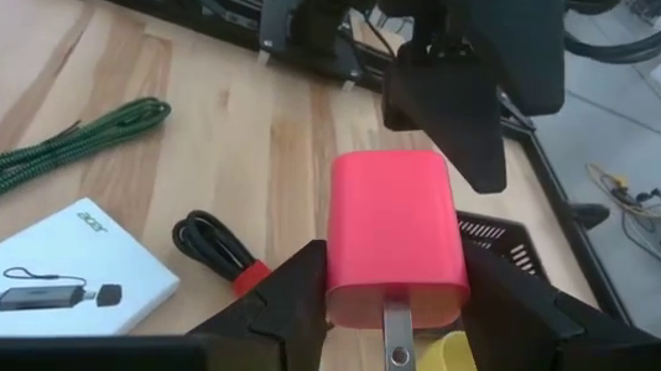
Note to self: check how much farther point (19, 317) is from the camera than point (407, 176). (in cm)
11.6 cm
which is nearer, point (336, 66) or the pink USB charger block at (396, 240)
the pink USB charger block at (396, 240)
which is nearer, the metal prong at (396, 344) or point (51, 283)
the metal prong at (396, 344)
